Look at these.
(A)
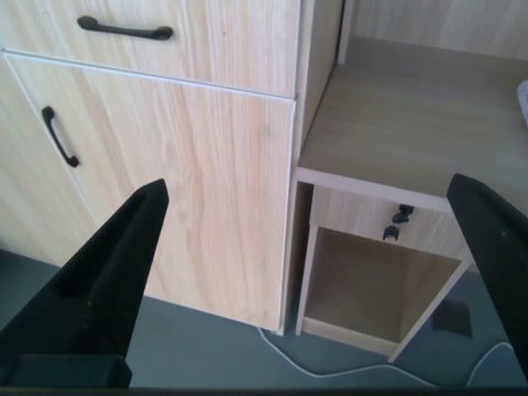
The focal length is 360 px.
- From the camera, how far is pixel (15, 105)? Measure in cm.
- 64.3 cm
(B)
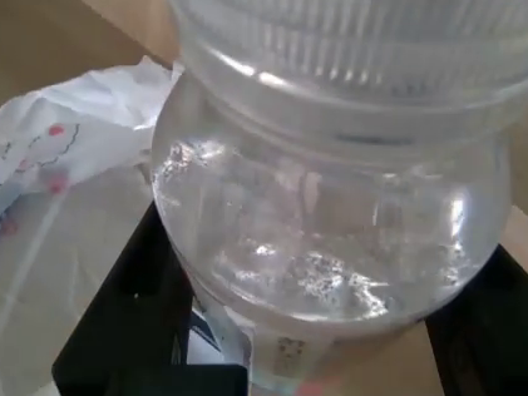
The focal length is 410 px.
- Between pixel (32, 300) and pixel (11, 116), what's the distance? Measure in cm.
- 16.4 cm
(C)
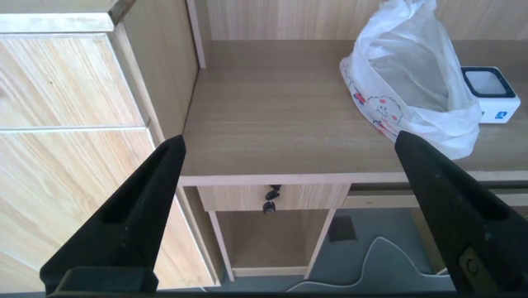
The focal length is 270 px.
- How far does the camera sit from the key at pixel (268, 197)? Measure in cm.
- 50.5 cm
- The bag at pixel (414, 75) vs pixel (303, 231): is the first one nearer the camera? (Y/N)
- Y
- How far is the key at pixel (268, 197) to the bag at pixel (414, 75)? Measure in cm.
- 44.6 cm
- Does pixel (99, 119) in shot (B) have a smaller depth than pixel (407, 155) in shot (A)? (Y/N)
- Y
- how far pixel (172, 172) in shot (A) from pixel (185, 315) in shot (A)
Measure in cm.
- 63.6 cm
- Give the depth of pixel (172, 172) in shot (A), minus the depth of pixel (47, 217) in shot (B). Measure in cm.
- 23.1 cm
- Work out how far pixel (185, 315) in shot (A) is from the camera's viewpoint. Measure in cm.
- 111.5 cm
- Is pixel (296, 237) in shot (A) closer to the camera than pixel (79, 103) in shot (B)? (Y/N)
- N
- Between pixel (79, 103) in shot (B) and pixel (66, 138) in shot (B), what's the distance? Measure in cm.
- 5.1 cm
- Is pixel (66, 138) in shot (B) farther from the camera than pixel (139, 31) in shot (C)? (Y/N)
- Y
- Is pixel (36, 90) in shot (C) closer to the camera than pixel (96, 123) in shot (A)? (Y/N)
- Y
